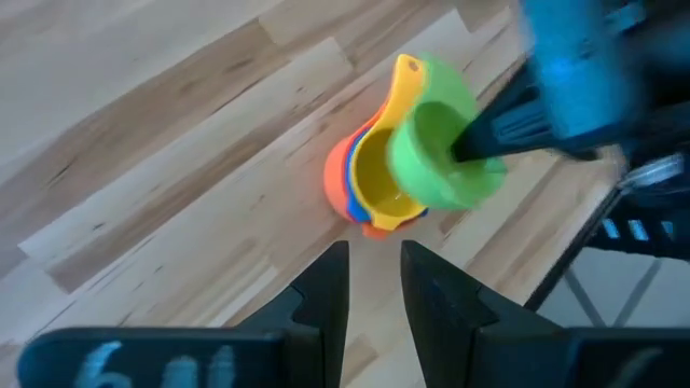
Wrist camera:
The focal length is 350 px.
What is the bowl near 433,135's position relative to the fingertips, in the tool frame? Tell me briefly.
The fingertips need to go 1.7 inches right, 0.7 inches up and 4.9 inches forward.
